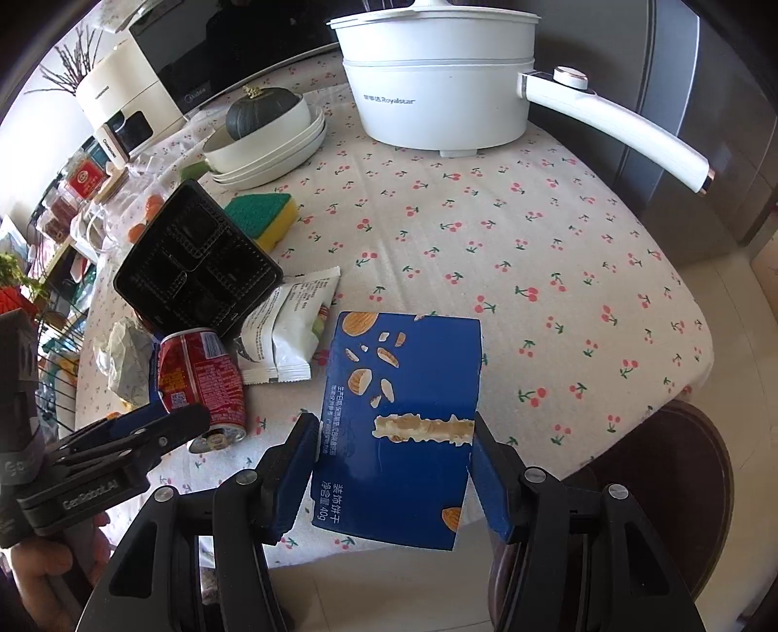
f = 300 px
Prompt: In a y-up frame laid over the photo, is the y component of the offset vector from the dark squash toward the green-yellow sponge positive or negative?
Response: Negative.

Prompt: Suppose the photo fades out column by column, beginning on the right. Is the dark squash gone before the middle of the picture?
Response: No.

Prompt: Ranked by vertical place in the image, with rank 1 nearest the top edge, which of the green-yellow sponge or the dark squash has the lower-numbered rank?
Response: The dark squash.

